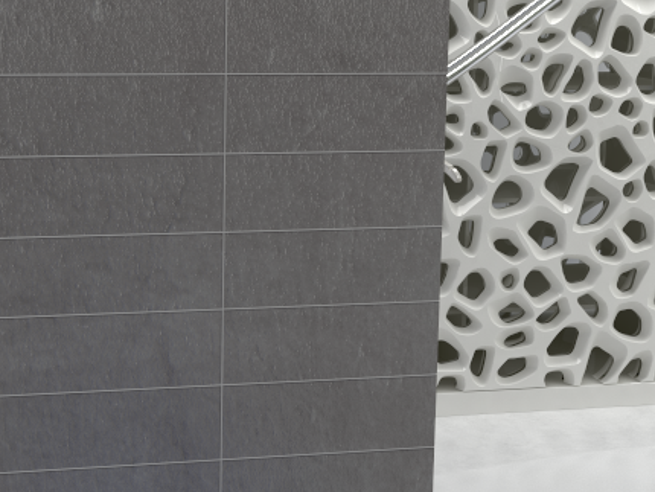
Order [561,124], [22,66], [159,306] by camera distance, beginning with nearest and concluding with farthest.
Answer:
[22,66]
[159,306]
[561,124]

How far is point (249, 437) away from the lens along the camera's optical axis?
7.74 feet

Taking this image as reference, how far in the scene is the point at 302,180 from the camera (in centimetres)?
229

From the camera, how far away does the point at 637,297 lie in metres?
5.91

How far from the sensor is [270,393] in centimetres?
236

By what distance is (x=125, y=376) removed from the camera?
2.28 m

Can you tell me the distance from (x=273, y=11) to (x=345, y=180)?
31 centimetres

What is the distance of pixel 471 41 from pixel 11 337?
358 cm

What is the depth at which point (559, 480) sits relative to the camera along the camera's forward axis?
4688mm

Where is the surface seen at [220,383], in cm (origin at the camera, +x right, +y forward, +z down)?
(-18, 232, 23)

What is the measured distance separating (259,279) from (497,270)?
3495mm

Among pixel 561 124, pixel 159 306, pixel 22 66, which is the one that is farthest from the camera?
pixel 561 124

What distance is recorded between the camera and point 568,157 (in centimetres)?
570

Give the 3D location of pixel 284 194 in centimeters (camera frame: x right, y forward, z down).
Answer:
(-7, 229, -9)

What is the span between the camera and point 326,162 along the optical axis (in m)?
2.30

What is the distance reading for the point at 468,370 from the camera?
576 cm

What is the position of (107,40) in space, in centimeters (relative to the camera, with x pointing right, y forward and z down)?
(-36, 216, -33)

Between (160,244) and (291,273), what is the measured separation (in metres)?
0.23

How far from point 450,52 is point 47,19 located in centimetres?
350

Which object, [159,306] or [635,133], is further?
[635,133]

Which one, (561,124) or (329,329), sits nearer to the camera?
(329,329)

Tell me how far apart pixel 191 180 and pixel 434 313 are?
0.50 meters

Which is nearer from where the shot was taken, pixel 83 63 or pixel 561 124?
pixel 83 63
